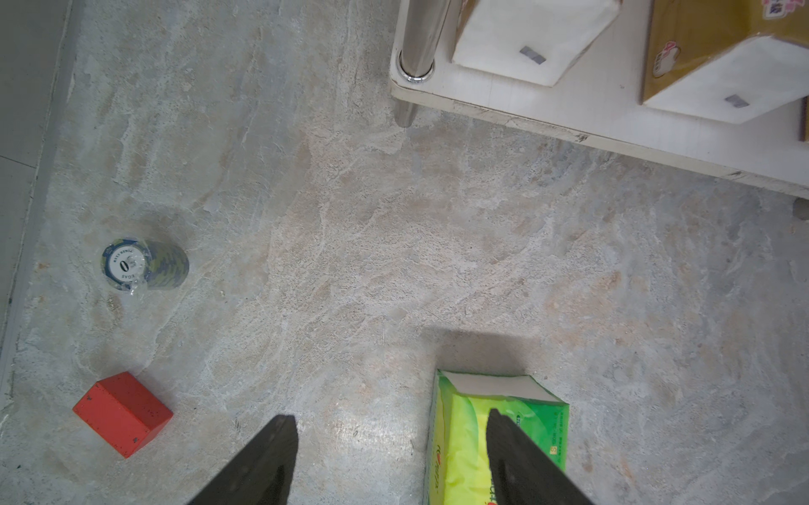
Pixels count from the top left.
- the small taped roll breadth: 31 mm
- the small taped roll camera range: 217 mm
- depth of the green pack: 217 mm
